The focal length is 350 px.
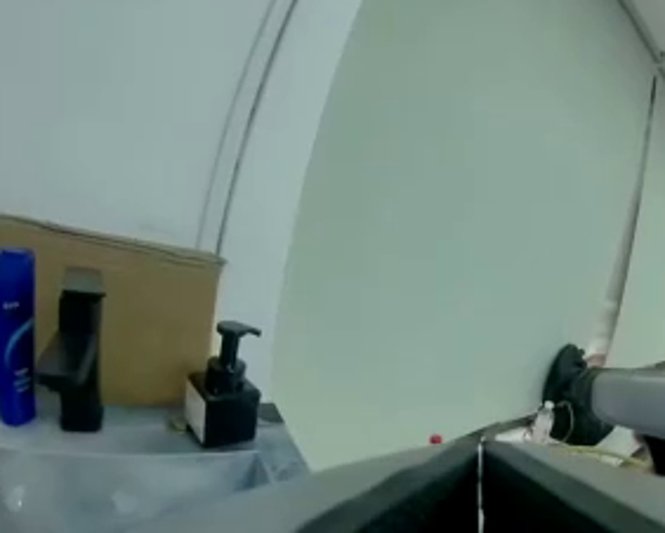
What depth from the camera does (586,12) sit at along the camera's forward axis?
39.54 inches

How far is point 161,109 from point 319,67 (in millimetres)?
231

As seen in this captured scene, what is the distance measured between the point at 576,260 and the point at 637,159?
0.807 meters

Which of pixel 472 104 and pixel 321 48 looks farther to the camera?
pixel 472 104

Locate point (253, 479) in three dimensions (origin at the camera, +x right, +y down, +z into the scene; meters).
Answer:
(-0.107, 0.247, 0.408)

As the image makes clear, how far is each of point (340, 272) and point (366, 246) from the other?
85mm

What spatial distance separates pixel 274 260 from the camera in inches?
21.69

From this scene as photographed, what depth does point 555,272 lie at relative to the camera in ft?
3.798

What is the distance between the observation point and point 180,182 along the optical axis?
0.510 m

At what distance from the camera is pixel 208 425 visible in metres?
0.398

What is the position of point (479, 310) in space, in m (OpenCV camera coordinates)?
(0.441, 0.137, 1.018)

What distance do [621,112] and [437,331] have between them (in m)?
1.400

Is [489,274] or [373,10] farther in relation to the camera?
[489,274]

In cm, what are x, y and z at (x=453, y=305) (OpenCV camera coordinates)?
(33.7, 11.3, 96.7)

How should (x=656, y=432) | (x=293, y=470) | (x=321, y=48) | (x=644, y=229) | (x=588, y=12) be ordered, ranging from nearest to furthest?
(x=656, y=432) < (x=293, y=470) < (x=321, y=48) < (x=588, y=12) < (x=644, y=229)

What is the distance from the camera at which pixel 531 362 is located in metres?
1.193

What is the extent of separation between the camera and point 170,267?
485 mm

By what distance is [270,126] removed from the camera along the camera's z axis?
0.516 meters

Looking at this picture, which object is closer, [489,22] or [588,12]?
[489,22]

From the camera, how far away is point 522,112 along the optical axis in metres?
0.950

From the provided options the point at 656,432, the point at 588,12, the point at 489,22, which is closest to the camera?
the point at 656,432

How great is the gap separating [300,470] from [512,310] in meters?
0.951

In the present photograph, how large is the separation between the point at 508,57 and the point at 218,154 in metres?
0.897
